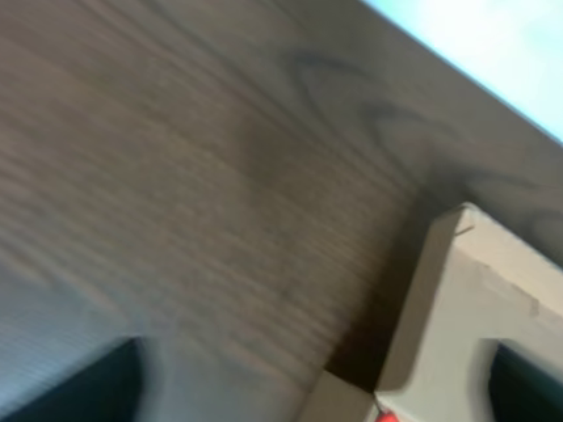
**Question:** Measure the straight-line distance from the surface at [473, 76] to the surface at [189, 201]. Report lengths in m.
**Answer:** About 0.310 m

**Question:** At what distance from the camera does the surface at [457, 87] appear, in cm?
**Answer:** About 41.9 cm

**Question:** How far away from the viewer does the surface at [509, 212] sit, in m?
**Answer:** About 0.415 m

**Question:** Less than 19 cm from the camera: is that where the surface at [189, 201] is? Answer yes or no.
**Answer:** No

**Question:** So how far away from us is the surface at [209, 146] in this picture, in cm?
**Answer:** About 34.9 cm

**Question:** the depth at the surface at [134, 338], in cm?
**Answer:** About 31.7 cm

